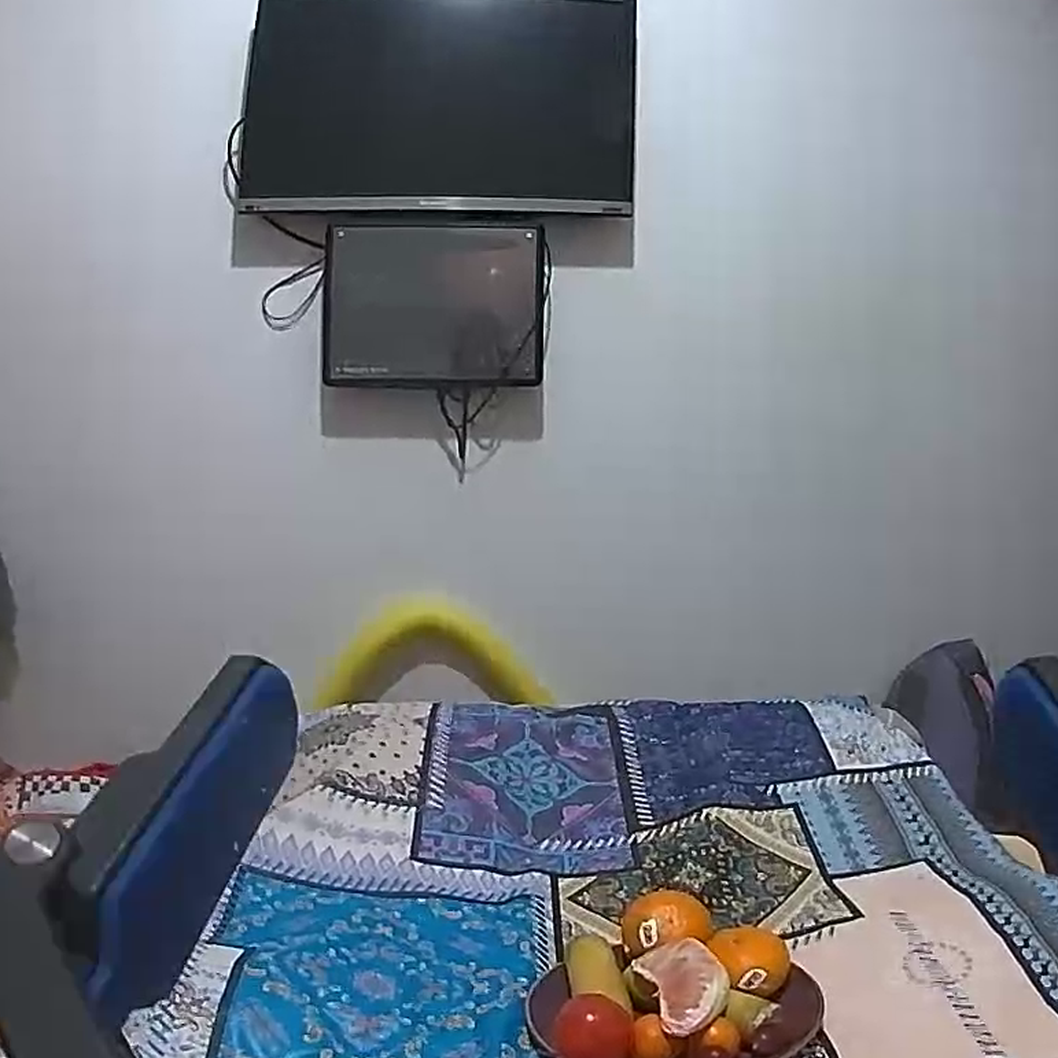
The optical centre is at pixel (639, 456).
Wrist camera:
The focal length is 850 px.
How is the dark television positioned relative to the camera? Give its x, y, z in cm, where the axes are x right, y down, z forward.

[-37.0, -57.1, 140.3]

Give the position of the smaller screen in the camera frame (x right, y down, z forward), in cm.

[-37.0, -20.2, 142.2]

